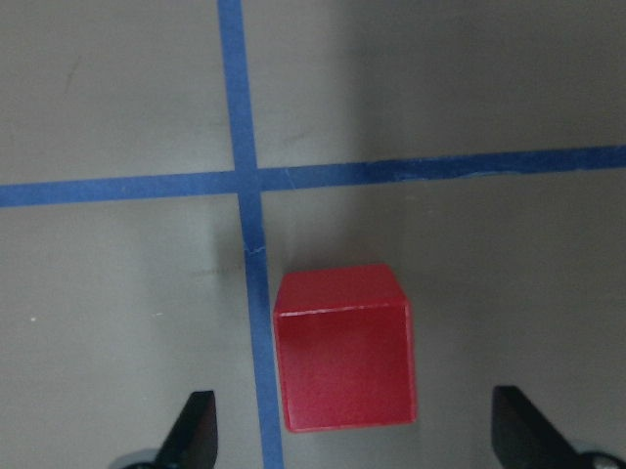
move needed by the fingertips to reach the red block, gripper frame Estimate: 3 millimetres to the left, 28 millimetres up and 1 millimetre forward.
